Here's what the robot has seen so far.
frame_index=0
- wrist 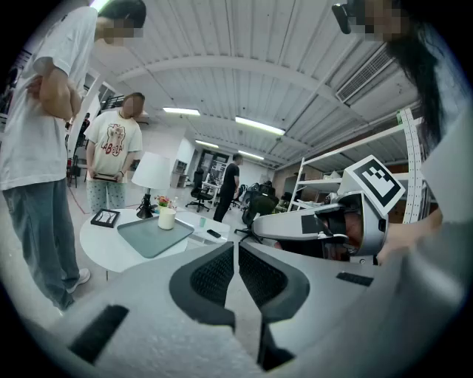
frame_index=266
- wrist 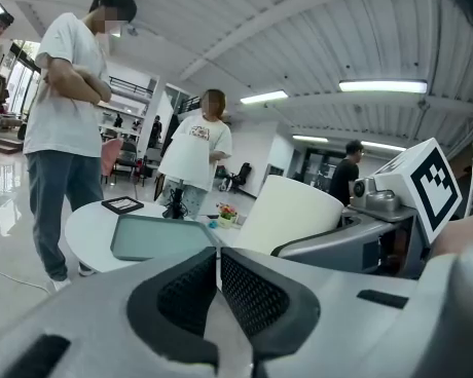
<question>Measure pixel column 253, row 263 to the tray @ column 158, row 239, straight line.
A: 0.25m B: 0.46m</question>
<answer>B</answer>
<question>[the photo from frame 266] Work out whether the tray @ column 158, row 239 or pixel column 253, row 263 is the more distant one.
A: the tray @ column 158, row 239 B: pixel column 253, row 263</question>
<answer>A</answer>
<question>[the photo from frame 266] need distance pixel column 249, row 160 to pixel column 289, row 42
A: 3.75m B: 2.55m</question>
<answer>A</answer>
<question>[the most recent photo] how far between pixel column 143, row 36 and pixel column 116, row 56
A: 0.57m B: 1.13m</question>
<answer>B</answer>
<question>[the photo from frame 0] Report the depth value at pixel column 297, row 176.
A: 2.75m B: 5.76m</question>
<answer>A</answer>
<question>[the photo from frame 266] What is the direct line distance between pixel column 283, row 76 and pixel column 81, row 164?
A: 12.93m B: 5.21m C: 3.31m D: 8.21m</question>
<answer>C</answer>
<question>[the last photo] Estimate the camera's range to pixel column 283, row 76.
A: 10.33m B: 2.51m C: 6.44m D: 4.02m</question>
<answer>B</answer>
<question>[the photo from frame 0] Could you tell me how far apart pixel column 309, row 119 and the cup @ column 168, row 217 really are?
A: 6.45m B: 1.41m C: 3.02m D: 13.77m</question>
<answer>C</answer>
